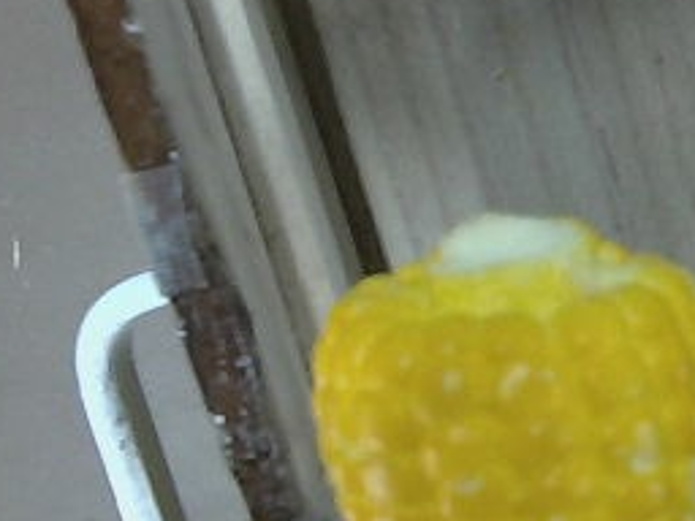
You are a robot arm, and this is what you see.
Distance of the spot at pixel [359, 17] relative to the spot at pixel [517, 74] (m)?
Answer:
0.035
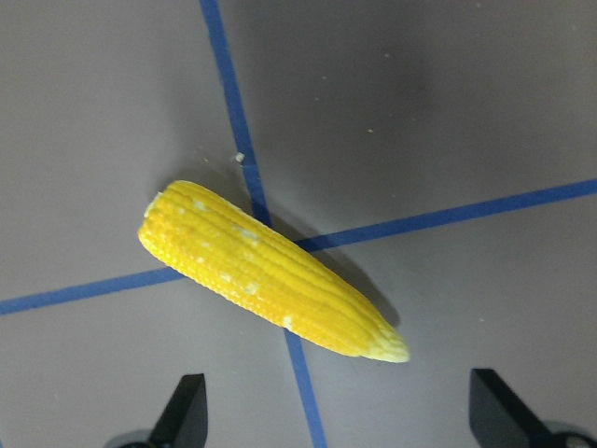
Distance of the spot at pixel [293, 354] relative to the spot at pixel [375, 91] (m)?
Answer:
0.188
